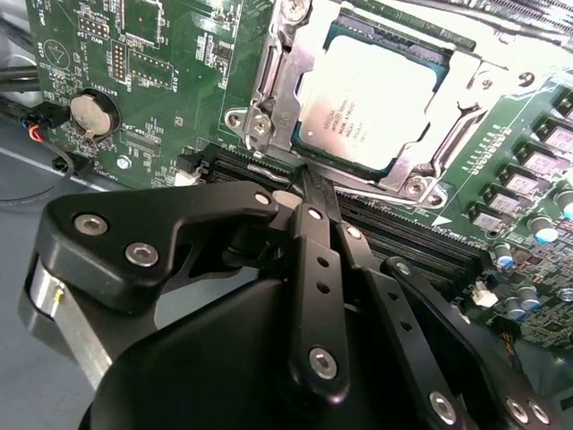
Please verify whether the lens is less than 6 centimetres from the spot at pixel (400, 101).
no
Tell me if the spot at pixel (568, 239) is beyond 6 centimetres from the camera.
yes
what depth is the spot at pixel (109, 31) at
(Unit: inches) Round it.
The camera is 6 inches from the spot at pixel (109, 31).
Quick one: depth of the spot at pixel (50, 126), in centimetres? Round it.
About 17 centimetres.
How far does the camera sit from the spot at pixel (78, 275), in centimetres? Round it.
7 centimetres.
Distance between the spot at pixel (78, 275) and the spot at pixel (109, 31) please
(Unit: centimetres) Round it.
12 centimetres or so.
